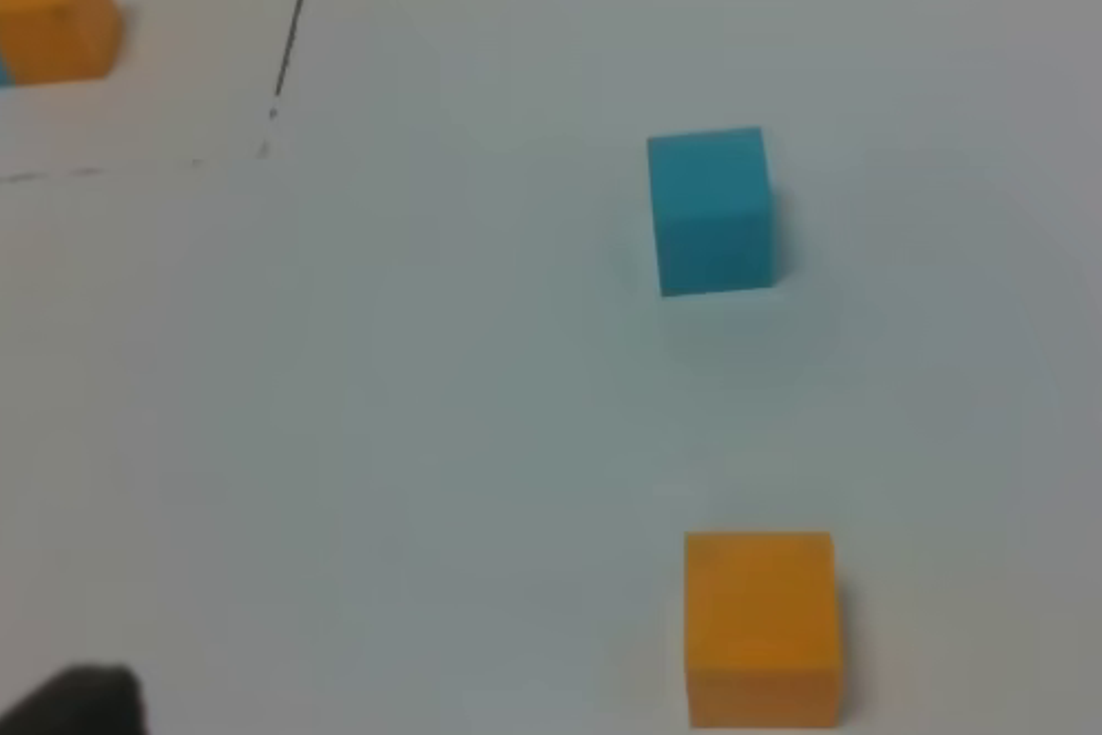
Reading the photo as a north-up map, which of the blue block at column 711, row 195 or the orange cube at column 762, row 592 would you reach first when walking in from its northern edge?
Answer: The blue block
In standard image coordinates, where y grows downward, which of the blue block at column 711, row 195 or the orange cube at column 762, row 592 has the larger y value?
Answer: The orange cube
